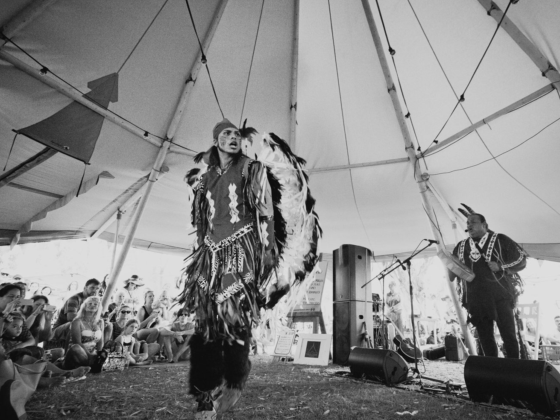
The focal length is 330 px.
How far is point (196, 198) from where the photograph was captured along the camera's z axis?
97.2 inches

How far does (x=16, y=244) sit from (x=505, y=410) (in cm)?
954

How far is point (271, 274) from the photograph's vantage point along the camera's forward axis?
2.27 m

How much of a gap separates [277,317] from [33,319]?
15.0 feet

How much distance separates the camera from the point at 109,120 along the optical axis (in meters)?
5.53

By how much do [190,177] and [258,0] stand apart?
13.3ft

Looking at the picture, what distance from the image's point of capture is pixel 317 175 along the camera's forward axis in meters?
7.33

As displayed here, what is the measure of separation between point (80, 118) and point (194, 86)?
1.83 m

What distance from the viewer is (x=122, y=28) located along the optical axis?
4.56 meters

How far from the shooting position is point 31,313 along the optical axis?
5.20m

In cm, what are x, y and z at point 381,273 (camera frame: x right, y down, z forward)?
(148, 92, 472)

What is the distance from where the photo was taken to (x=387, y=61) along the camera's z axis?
5562 mm

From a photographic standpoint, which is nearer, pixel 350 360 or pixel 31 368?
pixel 31 368

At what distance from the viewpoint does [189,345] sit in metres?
2.10

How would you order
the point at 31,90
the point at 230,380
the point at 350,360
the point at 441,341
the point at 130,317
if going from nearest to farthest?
the point at 230,380
the point at 350,360
the point at 31,90
the point at 130,317
the point at 441,341

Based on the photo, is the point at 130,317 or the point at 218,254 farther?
the point at 130,317

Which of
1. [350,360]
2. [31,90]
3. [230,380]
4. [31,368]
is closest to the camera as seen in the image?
[230,380]

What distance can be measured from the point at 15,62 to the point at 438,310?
23816 millimetres

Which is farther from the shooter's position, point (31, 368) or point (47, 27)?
point (47, 27)

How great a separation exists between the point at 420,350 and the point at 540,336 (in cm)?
299

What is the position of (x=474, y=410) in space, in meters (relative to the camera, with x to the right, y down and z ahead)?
(1.38, 1.42, 2.28)

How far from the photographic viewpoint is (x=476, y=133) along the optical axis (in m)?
5.28

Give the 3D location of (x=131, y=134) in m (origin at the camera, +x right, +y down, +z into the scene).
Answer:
(-2.53, -1.31, 5.90)
